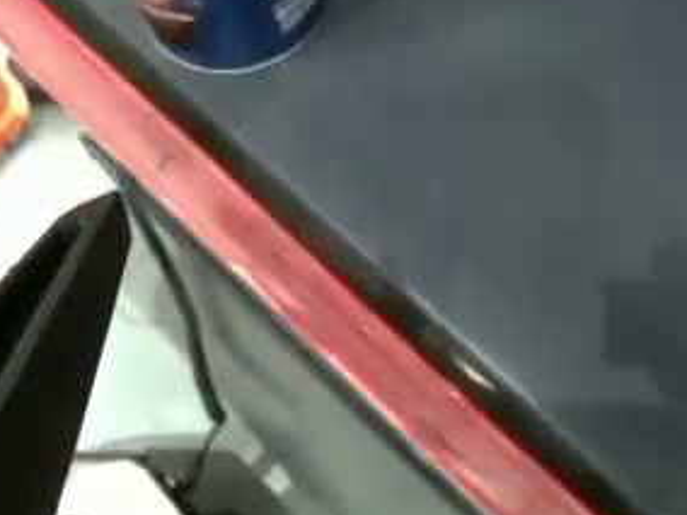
For this image, determine the depth of pixel 320,342.
(1) 16 cm
(2) 41 cm
(3) 25 cm
3
Where along the depth axis is pixel 446,20, counting from the camera?
(1) 27 cm
(2) 52 cm
1
Give the 3D distance separating pixel 320,342 and pixel 250,13.
(1) 11 cm
(2) 6 cm
1
Estimate depth: pixel 385,356.
(1) 10 cm
(2) 24 cm
(3) 16 cm
(4) 7 cm
2
Can you tell how far pixel 547,332 is from the camera?
(1) 23 cm
(2) 40 cm
1
please estimate depth for pixel 214,80
(1) 13 cm
(2) 27 cm
2
Pixel 586,293 is how far from the camera?
(1) 23 cm
(2) 34 cm
(3) 51 cm
(4) 75 cm
1
Quick sanity check: pixel 250,13 more than 40 cm out from the camera?
(1) Yes
(2) No
2
